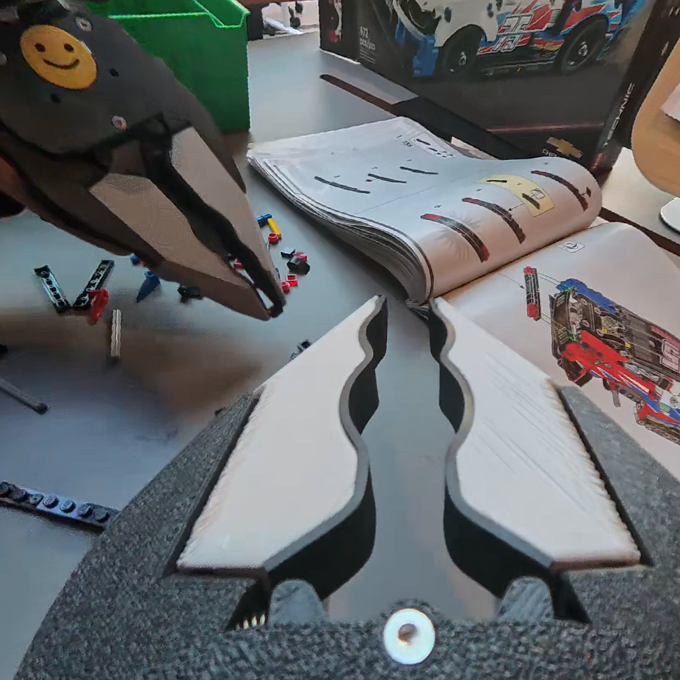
**For the surface at 114,9 and the surface at 338,315, which is farther from the camera?**
The surface at 114,9

**The open instruction booklet at 632,333 — depth?**
~272 millimetres

**Where along the depth axis is the surface at 544,254, counting from the camera?**
~313 millimetres

